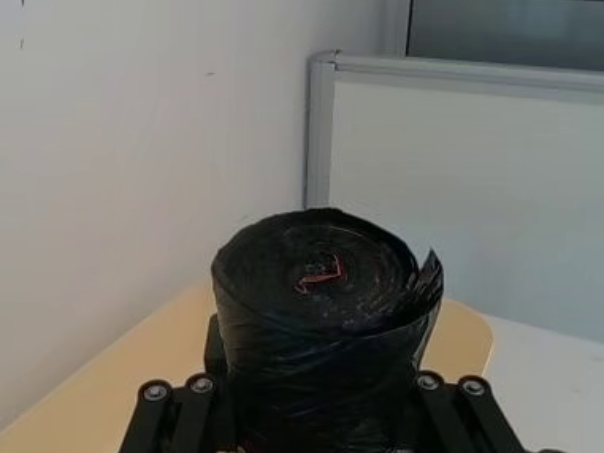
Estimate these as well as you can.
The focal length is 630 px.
What's the z-distance of the spot at pixel (198, 206) from the camera in millimeters?
=> 642
What's the z-distance of the spot at pixel (565, 309) from the camera in millimeters?
=> 775
What's the z-distance of the spot at pixel (482, 73) from the camera in millimeters?
=> 723
What's the z-distance of the spot at pixel (577, 11) from the camera in millimeters?
=> 908
What's the z-distance of the spot at pixel (424, 227) from the camera in millimeters?
=> 820
